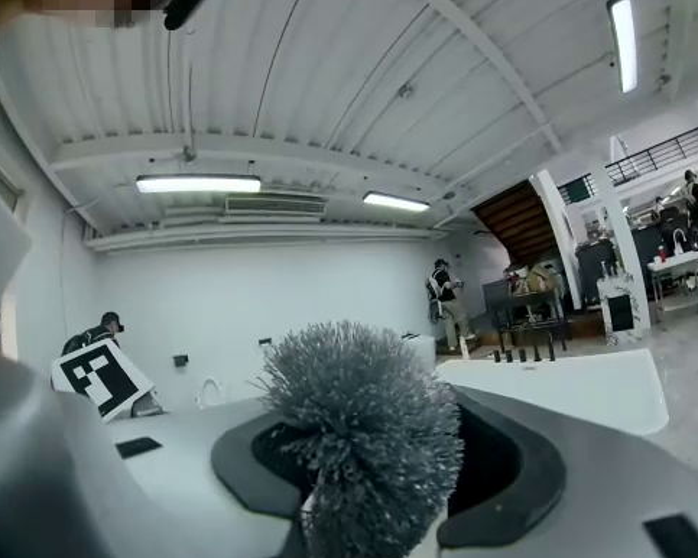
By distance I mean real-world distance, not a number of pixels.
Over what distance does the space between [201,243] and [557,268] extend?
545.2 centimetres

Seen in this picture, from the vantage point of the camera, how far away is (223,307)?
275.0 centimetres

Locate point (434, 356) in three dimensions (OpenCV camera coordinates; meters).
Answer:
(1.441, 1.356, 3.466)

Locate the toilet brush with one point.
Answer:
(360, 419)

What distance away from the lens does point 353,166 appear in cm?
220.3

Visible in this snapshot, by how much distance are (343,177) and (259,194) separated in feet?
3.343

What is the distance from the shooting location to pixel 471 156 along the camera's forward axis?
2.396 m

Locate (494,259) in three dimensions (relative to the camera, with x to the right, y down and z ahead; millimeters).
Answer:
(3938, -536, 5095)

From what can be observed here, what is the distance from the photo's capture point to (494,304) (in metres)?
2.918

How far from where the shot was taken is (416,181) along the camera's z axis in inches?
103.60

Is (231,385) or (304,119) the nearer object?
(304,119)

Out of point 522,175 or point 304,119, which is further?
point 522,175

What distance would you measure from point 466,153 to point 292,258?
282.9cm

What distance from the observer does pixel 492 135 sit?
1.974 meters

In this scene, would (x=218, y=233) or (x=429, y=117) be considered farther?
(x=218, y=233)

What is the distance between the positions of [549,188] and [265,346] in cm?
521.3

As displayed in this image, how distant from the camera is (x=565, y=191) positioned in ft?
15.039

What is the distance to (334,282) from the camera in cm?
345.1
